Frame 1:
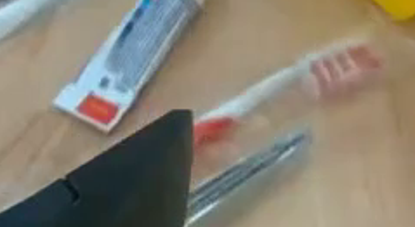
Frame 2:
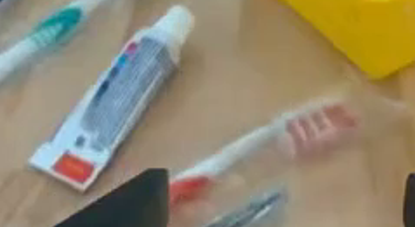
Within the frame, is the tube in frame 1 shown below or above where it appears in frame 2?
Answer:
Above
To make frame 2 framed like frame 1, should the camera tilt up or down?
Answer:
Down
